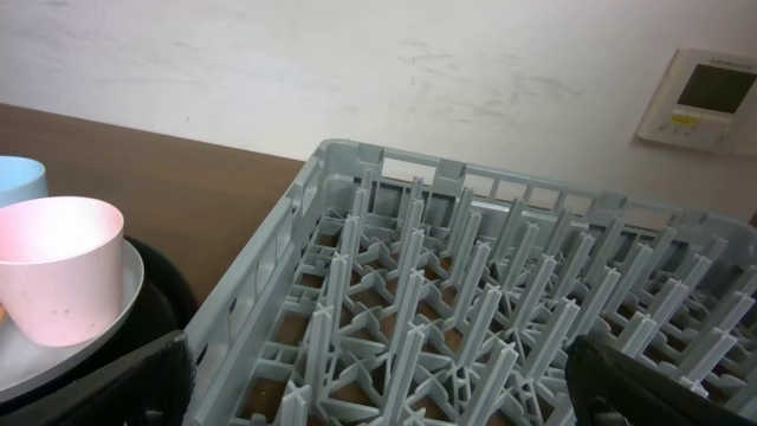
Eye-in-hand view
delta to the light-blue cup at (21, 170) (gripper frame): left: 27.5 cm, down: 2.2 cm, forward: 20.7 cm
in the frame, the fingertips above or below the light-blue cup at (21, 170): below
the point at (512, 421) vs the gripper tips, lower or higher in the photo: lower
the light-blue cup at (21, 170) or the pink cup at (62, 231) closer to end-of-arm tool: pink cup
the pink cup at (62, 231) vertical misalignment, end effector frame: down: 5.7 cm
